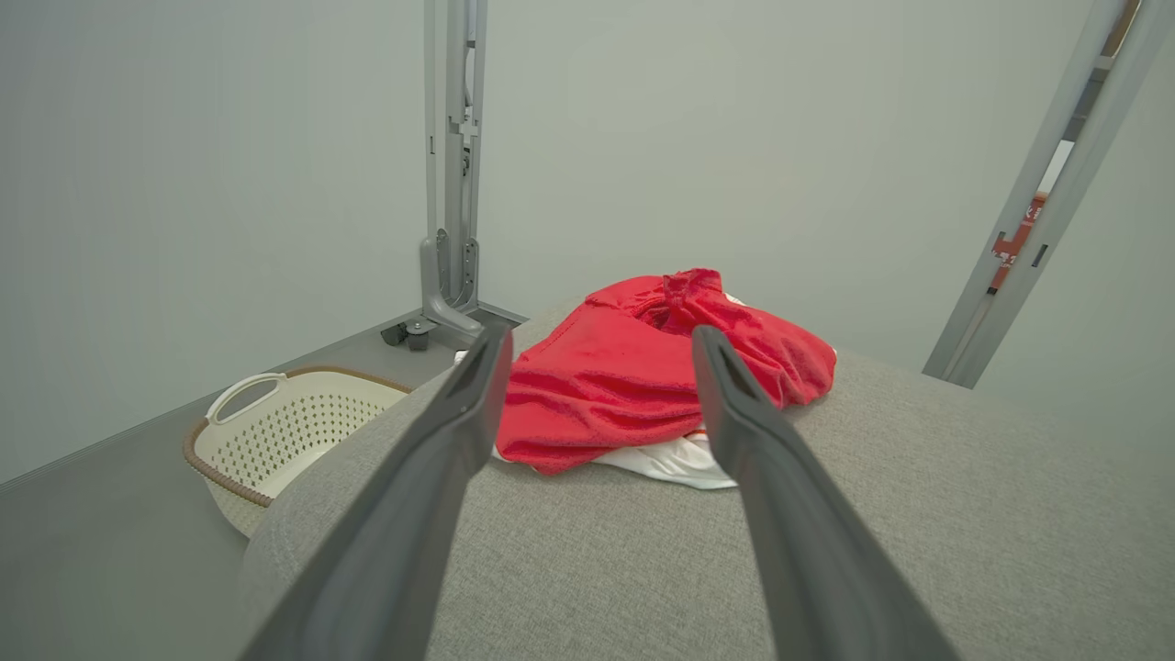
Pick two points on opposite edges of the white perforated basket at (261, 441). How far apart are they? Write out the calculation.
Real size ≈ 23.5 cm
Opposite edges: (209, 488), (342, 368)
Apparent size = √((342 - 209)² + (488 - 368)²) = 179 px
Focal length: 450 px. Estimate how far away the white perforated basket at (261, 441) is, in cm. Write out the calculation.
Depth = focal length · real size / apparent size = 450 · 23.5 / 179 = 59.1 cm
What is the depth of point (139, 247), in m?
0.573
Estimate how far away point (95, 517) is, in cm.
56.8
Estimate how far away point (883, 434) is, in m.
0.354
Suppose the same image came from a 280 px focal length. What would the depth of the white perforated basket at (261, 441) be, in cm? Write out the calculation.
Depth = focal length · real size / apparent size = 280 · 23.5 / 179 = 36.8 cm
